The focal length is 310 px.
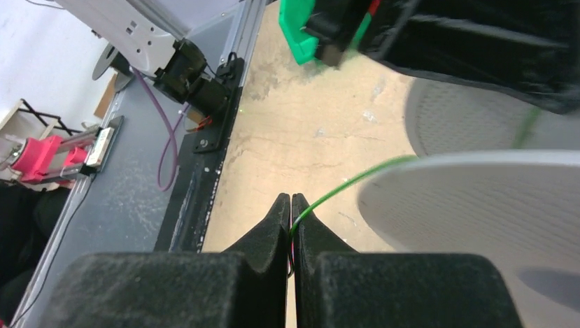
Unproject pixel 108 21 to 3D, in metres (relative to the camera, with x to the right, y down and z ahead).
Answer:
(-0.230, -0.180, 0.385)

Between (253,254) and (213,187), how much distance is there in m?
0.433

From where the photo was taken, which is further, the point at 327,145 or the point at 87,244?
the point at 87,244

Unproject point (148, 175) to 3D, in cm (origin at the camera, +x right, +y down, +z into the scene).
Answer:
(-28.9, 2.3, 62.1)

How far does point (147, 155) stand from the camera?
65.9cm

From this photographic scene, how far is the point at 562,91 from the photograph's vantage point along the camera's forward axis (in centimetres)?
10.5

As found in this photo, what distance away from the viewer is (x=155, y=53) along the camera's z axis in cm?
43.6

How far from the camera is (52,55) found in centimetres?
236.6

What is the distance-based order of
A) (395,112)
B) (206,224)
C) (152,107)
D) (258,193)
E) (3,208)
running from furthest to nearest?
(3,208) → (152,107) → (206,224) → (258,193) → (395,112)

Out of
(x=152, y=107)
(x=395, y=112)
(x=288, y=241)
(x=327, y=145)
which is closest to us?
(x=288, y=241)

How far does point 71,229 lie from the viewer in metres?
0.724

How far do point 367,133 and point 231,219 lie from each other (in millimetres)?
228

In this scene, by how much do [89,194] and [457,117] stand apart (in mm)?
835

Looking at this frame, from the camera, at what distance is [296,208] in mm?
121

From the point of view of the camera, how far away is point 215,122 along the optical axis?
1.802 ft

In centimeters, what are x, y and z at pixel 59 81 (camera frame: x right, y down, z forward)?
(-180.1, -64.5, 237.9)

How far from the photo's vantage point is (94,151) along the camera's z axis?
0.795 m

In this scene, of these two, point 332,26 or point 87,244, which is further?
point 87,244

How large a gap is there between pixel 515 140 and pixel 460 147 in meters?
0.026

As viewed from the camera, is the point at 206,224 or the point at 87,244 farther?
the point at 87,244

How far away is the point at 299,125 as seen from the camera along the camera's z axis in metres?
0.443

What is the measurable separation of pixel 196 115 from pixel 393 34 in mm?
528

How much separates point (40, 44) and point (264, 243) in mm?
3056
